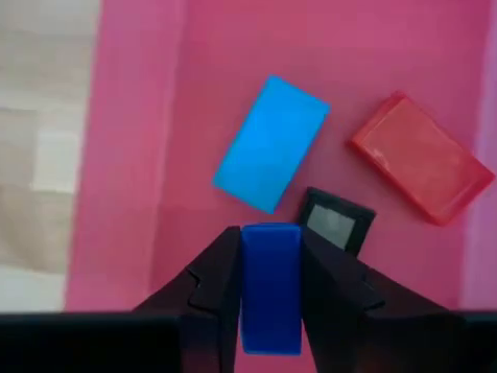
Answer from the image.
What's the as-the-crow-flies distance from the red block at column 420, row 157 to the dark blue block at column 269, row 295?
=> 11.4 cm
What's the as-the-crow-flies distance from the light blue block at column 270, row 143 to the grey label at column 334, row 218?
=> 4.9 cm
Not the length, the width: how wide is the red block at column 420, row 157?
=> 3.4 cm
